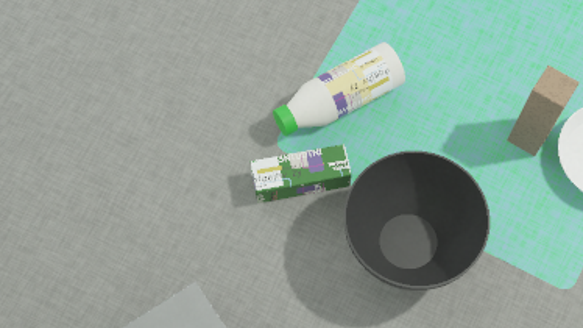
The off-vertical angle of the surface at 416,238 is 90°.
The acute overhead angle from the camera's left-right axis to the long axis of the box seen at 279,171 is 11°.
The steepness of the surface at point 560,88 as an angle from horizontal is 0°.
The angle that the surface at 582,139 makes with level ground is 0°.
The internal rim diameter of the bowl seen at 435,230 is 13 cm.
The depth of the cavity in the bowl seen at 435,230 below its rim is 7 cm.
